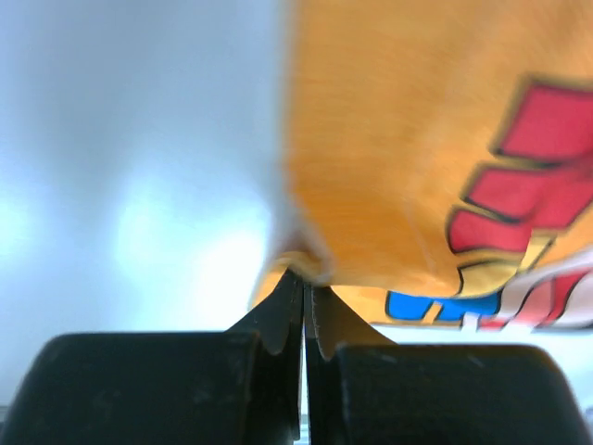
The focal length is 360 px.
depth of the spot at (174,14)

8.7 centimetres

depth of the spot at (235,177)

12.4 centimetres

depth of the spot at (146,312)

17.9 centimetres

depth of the spot at (131,299)

17.1 centimetres

depth of the spot at (112,199)

12.7 centimetres

